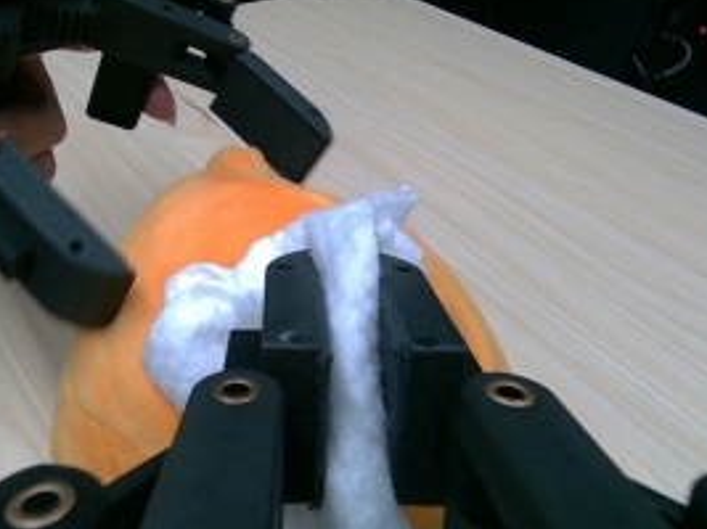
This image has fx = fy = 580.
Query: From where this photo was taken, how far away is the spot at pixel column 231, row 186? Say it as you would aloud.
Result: one hundred thirty-one millimetres
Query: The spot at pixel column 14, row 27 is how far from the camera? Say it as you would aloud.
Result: one hundred thirty-six millimetres
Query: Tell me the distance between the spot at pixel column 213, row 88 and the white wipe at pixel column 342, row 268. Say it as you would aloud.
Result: one hundred eight millimetres
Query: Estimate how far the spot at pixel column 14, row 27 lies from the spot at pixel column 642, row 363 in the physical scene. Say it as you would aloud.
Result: two hundred eighty millimetres
